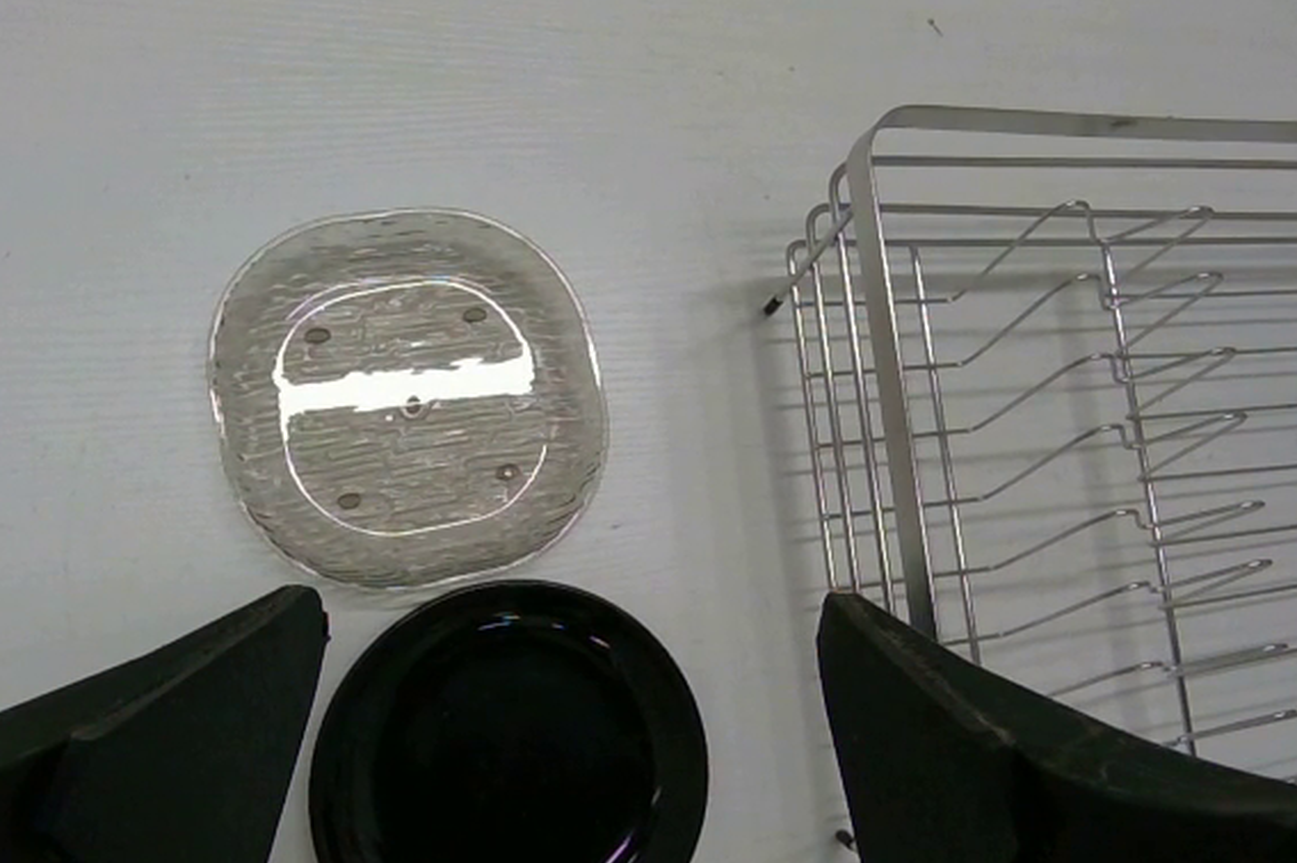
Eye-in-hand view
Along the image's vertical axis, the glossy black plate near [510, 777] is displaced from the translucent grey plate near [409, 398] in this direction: down.
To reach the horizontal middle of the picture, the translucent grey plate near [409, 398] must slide right.
